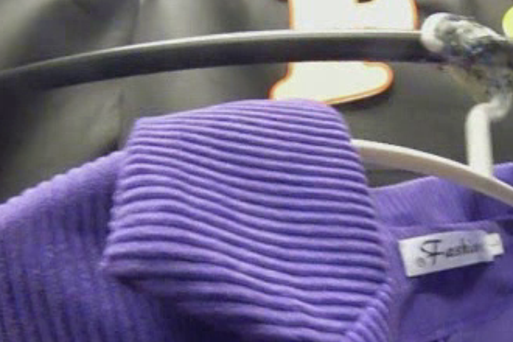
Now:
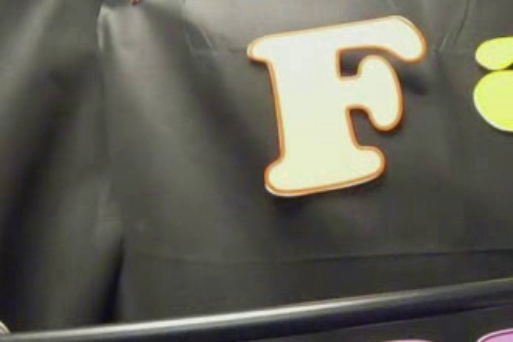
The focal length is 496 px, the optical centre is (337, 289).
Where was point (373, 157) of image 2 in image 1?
[381, 73]
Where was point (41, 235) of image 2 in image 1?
[34, 128]
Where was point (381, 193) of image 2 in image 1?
[390, 108]
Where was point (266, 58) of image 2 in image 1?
out of view
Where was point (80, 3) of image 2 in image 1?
out of view
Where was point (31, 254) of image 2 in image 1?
[19, 141]
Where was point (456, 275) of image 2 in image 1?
hidden
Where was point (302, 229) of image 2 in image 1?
hidden
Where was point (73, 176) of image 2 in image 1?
[84, 87]
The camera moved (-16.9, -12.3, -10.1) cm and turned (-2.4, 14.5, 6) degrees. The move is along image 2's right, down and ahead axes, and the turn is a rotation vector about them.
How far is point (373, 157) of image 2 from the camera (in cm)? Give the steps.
Same point in image 1: (381, 73)
Lens distortion: too large to triangulate
Estimated depth: about 65.0 cm
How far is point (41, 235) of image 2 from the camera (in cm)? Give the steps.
Same point in image 1: (34, 128)
Lens distortion: too large to triangulate
Estimated depth: about 46.6 cm
